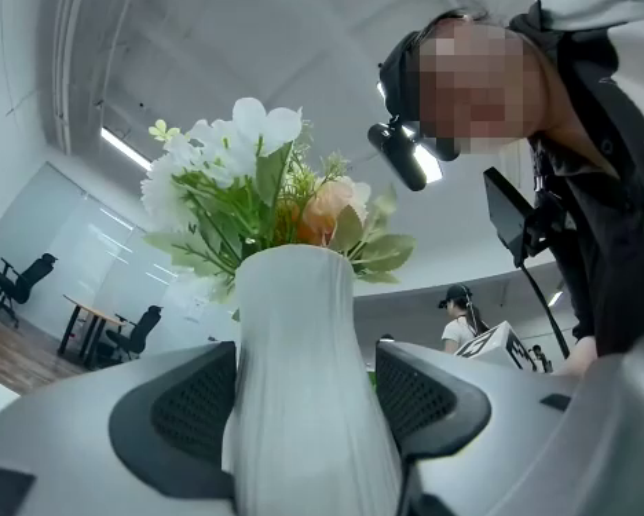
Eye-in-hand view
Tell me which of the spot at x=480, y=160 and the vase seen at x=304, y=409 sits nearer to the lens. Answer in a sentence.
Out of the spot at x=480, y=160 and the vase seen at x=304, y=409, closest to the camera is the vase seen at x=304, y=409.
